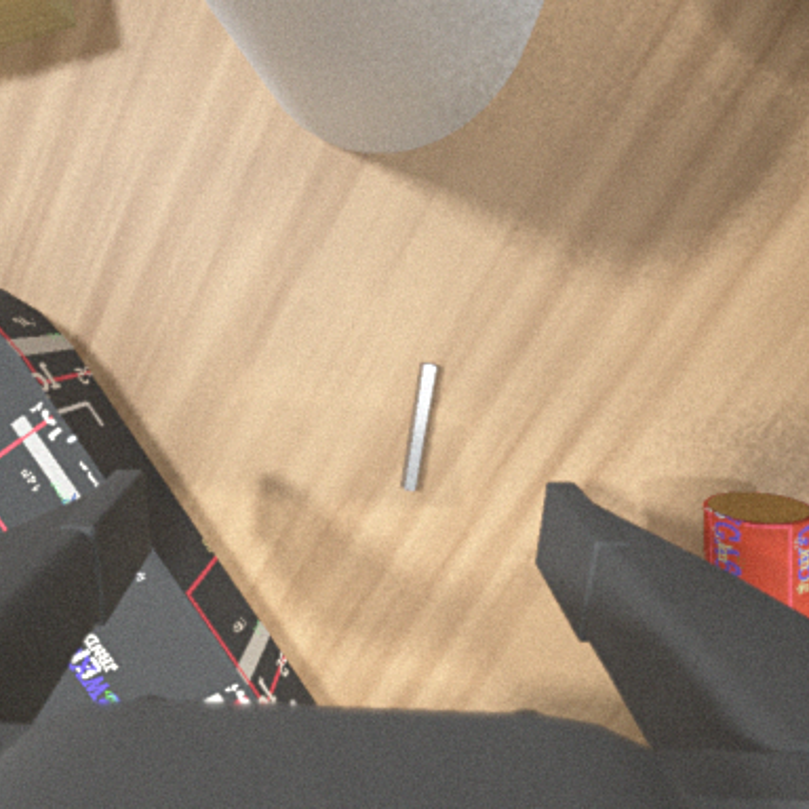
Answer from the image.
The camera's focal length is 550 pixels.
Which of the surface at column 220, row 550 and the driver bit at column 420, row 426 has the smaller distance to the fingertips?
The driver bit at column 420, row 426
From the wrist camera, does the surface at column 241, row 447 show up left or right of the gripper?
Left
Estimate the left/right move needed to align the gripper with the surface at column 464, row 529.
Right by 1.3 inches
